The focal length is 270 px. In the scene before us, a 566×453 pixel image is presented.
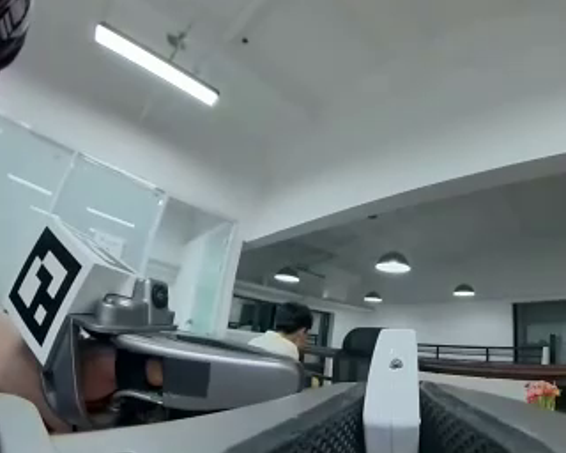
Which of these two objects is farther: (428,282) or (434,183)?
(428,282)

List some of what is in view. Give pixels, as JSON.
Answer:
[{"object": "remote control", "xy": [390, 443]}]

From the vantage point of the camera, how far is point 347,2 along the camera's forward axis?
229.8cm

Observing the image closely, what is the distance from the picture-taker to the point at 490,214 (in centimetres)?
415.8

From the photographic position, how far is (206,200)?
4.046 meters

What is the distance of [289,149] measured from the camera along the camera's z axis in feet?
13.685

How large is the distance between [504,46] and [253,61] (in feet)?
9.316

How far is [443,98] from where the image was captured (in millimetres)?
2027

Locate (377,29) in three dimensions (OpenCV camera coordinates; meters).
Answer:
(0.821, -2.132, 2.431)

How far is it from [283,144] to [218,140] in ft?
3.263

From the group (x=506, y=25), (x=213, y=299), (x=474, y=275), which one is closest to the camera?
(x=506, y=25)

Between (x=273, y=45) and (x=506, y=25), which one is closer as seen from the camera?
(x=506, y=25)

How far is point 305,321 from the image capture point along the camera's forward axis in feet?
5.295

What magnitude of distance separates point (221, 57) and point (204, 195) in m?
1.829

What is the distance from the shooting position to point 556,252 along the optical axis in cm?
415.1

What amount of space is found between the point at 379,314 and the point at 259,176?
564.3cm

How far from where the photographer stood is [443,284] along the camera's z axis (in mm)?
6336

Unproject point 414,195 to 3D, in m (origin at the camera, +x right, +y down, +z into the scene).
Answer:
(1.029, -0.268, 1.965)
